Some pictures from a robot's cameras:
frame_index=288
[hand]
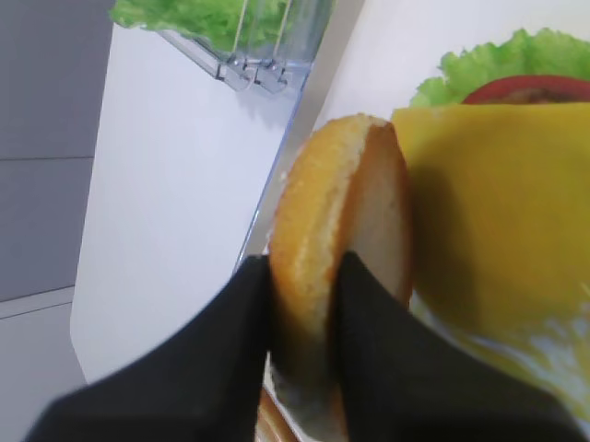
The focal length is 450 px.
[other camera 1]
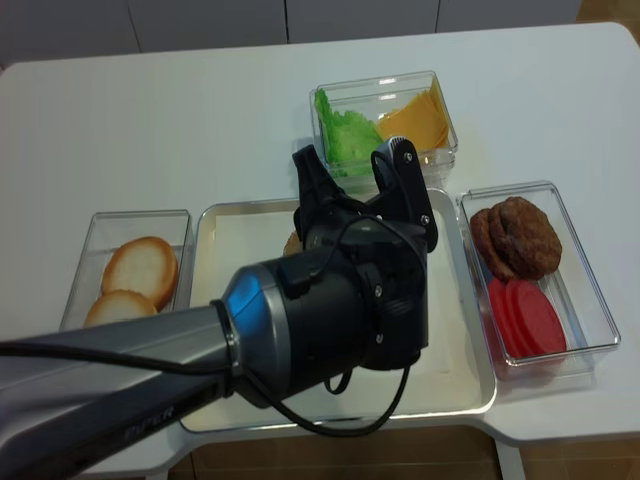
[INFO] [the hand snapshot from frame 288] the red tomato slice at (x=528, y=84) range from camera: 14.4 cm
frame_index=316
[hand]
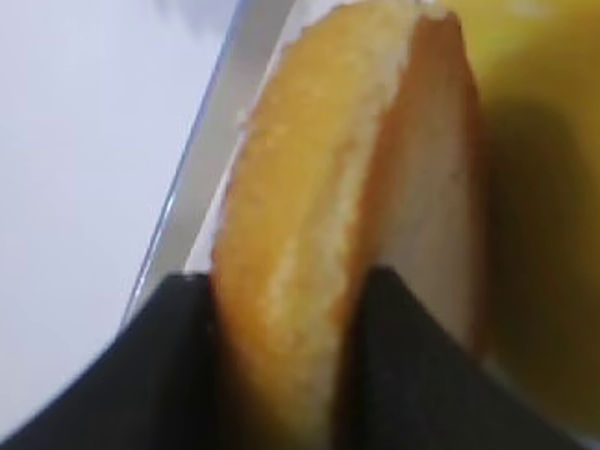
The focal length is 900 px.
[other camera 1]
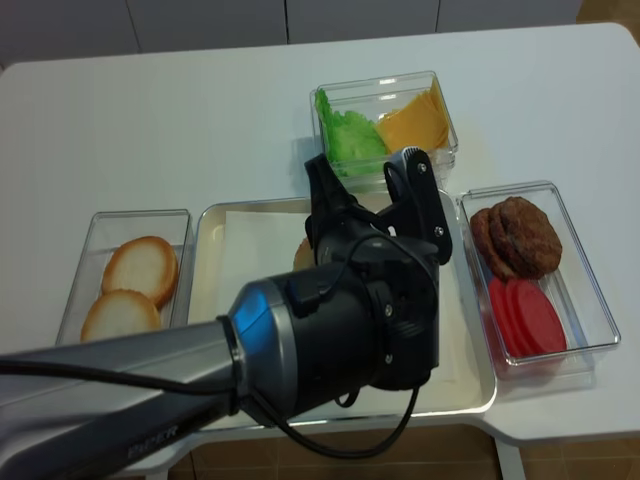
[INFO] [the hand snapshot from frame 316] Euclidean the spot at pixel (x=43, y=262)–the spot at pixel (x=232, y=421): 31.6 cm
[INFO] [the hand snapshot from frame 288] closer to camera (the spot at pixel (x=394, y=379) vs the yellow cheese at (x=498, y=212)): the spot at pixel (x=394, y=379)
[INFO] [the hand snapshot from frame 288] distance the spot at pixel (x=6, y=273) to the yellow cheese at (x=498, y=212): 88.0 cm
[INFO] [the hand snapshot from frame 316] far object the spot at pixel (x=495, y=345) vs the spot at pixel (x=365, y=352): the spot at pixel (x=495, y=345)
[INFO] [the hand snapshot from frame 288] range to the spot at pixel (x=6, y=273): 79.4 cm
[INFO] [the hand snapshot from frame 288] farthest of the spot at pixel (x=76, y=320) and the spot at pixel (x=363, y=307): the spot at pixel (x=76, y=320)
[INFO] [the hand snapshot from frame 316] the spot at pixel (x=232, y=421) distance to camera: 10.5 cm
